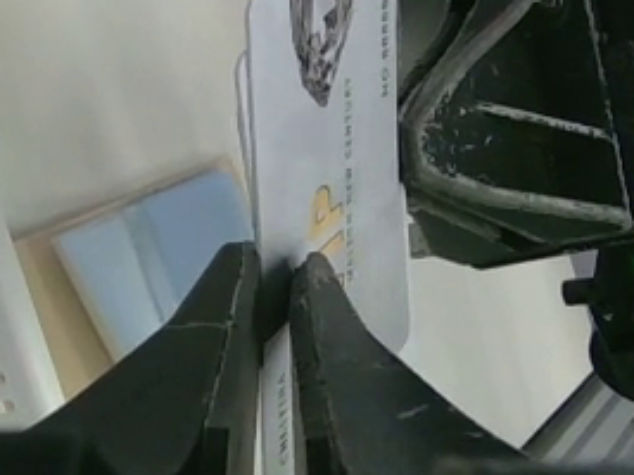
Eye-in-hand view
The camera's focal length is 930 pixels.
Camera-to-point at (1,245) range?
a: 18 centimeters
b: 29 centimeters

b: 29 centimeters

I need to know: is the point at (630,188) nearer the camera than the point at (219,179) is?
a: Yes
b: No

a: Yes

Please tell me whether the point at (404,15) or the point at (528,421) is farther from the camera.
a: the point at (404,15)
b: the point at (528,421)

b: the point at (528,421)

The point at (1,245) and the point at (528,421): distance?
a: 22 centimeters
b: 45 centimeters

b: 45 centimeters

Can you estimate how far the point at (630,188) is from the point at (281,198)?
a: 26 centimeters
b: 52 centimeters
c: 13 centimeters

c: 13 centimeters

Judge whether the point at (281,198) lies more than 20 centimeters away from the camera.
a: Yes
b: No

b: No

